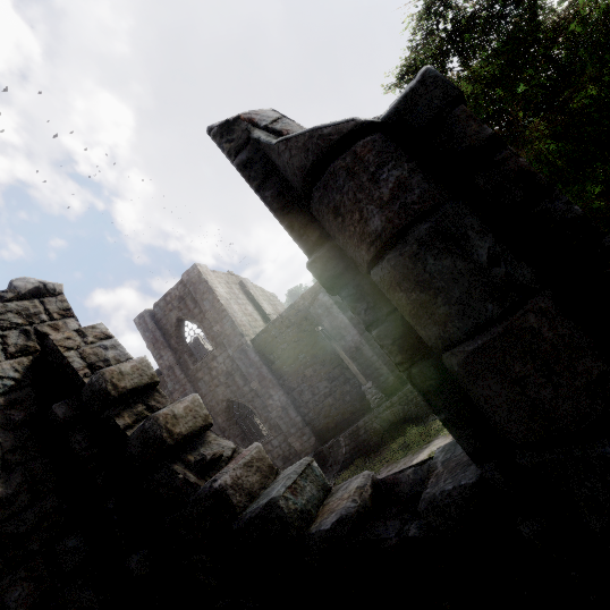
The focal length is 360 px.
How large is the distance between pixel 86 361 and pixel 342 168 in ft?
15.1

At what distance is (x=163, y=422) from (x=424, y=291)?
3481 millimetres

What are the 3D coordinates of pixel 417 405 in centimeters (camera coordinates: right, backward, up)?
(499, -1661, -444)

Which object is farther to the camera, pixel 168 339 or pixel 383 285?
pixel 168 339

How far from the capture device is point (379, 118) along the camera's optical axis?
219 centimetres

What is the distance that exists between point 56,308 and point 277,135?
17.1 ft

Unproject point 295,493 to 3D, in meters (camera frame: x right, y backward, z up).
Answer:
(-0.10, -3.58, -1.81)

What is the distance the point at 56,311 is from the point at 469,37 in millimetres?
7218

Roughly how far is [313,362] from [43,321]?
610 inches

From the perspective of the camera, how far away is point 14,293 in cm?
546

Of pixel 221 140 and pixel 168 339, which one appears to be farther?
pixel 168 339

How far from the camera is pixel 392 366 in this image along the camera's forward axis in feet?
62.0

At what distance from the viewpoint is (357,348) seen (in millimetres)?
19090

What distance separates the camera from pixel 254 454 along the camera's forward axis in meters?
4.23

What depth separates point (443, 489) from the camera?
2.65 meters

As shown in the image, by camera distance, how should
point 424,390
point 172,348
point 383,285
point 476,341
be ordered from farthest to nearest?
1. point 172,348
2. point 424,390
3. point 383,285
4. point 476,341

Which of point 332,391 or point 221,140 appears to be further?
point 332,391

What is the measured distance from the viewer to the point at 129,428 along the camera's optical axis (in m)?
4.46

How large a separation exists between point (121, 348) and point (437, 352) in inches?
189

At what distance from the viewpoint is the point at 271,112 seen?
8.97ft

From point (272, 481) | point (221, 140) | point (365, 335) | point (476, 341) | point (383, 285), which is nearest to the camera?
point (476, 341)

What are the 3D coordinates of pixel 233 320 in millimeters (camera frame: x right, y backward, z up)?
(-4241, -21234, -886)

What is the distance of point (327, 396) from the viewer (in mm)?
19892
